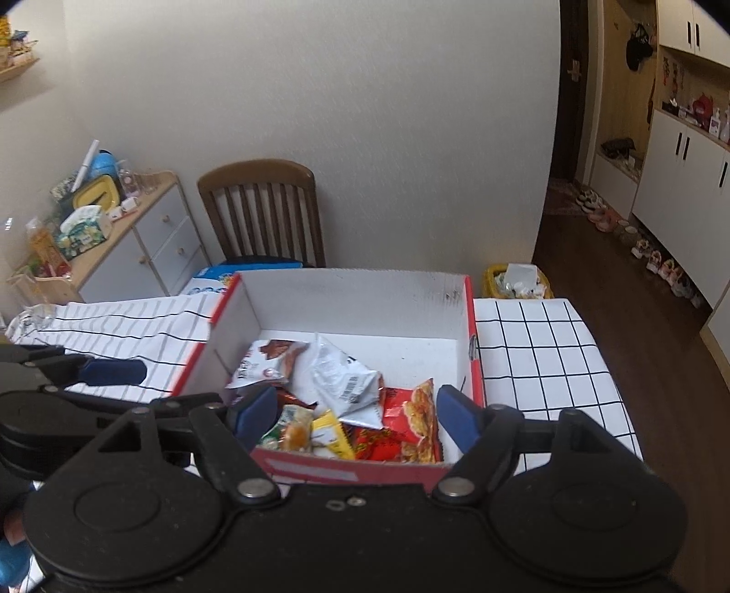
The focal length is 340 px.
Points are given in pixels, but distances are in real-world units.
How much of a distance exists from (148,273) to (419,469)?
3.191 ft

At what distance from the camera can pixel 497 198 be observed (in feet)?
3.436

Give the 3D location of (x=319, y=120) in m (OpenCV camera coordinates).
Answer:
(-0.115, -0.572, 0.899)

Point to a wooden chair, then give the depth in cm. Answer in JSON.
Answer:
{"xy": [263, 210], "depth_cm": 109.2}

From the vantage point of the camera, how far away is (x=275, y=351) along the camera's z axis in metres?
0.396

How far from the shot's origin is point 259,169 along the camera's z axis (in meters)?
0.962

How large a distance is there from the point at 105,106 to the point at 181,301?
967 mm

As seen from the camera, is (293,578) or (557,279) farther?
(557,279)

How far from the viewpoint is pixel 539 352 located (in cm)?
40.0

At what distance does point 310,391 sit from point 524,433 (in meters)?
0.338

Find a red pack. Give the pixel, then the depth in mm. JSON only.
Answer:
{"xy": [411, 427], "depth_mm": 292}

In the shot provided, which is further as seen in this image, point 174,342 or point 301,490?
point 174,342

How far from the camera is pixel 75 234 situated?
0.674 meters

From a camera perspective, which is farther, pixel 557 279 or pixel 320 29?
pixel 557 279

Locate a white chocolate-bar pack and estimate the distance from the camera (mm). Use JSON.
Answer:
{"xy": [265, 363], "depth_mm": 379}

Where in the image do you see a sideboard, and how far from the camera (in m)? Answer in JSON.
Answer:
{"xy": [137, 237], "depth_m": 0.826}

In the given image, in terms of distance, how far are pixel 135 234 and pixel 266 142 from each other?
49.0 cm

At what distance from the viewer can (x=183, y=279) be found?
1.075m

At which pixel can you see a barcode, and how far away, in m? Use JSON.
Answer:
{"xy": [349, 385], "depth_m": 0.303}

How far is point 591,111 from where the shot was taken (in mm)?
1867

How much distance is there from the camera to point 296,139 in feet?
3.093

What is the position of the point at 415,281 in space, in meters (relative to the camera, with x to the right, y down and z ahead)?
(0.064, -0.033, 0.374)
